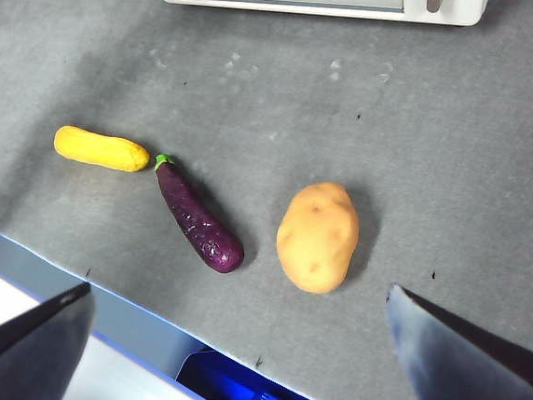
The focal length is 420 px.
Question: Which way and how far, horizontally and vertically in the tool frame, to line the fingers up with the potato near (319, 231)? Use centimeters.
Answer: right by 6.0 centimetres, down by 5.9 centimetres

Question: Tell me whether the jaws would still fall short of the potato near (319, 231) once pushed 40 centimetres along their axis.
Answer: no

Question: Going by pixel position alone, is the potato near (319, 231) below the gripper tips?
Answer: no

